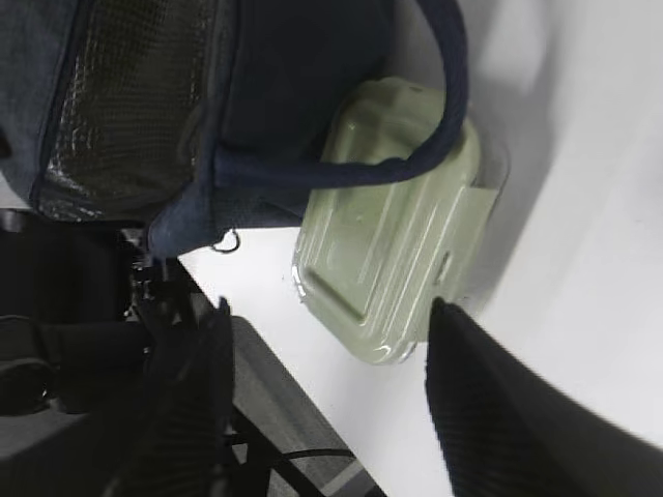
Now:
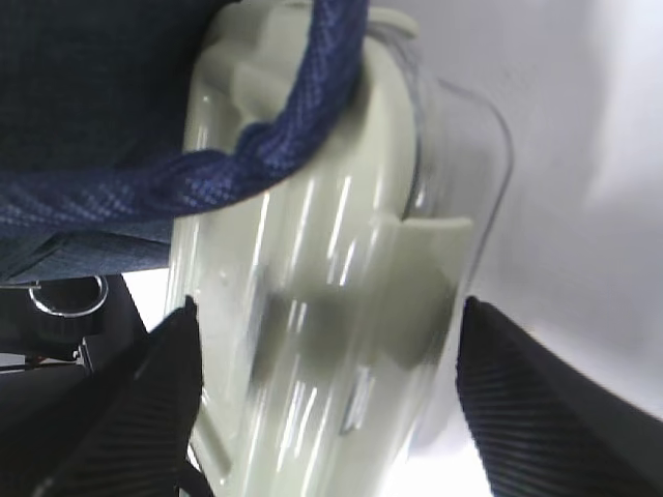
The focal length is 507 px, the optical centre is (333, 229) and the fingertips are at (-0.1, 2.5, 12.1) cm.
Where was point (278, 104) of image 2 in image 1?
[416, 135]
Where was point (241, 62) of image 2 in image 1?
[385, 112]
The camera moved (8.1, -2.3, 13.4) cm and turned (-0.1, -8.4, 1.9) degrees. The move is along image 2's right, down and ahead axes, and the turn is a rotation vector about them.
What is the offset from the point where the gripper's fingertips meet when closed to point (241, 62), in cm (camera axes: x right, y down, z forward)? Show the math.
In image 1: (385, 112)
Lens distortion: small
Without the rotation = (385, 112) rotated by (0.1, 8.4, -1.9) degrees = (458, 105)
Disparity in x = 458 - 241 = 217 px
Pixels from centre = 458 - 333 = 125 px
Depth = (focal length × move right - pixels from centre × move ahead) / disparity = (507 × 8.1 - 125 × 13.4) / 217 = (4106.7 - 1675) / 217 = 2431.7 / 217 = 11.2 cm
Right of the camera = (x - centre x) × depth / focal length = (241 - 333) × 11.2 / 507 = -2.0 cm
Down from the camera = (y - centre y) × depth / focal length = (62 - 229) × 11.2 / 507 = -3.7 cm
Offset = (right, down, depth) - fingertips = (-2.0, -3.7, 11.2) - (-0.1, 2.5, 12.1) = (-1.9, -6.2, -0.9) cm
If I closed now, would that point be between the fingertips? no
